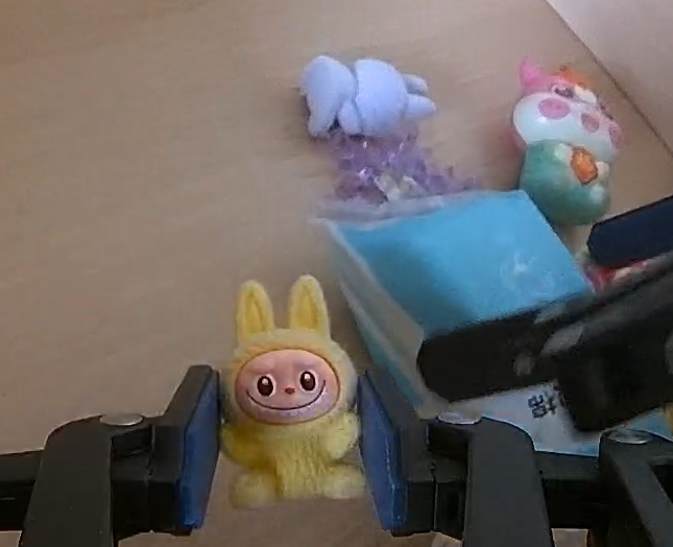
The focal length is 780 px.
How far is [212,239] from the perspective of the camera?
0.834 ft

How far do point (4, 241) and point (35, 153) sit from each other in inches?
1.42

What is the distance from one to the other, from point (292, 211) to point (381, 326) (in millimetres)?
61

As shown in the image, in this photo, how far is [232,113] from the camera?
28.5cm

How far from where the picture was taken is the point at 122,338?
0.735 feet

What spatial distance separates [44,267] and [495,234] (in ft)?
0.45

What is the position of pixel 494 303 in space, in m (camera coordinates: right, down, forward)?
(0.045, 0.009, 0.220)

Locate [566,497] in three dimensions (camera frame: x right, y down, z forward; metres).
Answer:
(0.029, 0.029, 0.094)

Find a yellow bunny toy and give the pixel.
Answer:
[287, 415]

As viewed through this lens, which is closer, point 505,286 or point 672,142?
point 505,286

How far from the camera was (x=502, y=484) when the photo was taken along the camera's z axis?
0.09 meters

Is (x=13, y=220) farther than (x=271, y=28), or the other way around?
(x=271, y=28)

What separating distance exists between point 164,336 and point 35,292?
41 mm

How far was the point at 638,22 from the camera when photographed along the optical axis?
384mm

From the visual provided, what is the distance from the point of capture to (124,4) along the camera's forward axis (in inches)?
11.39

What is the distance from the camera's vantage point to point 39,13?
0.27m

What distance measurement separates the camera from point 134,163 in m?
0.26
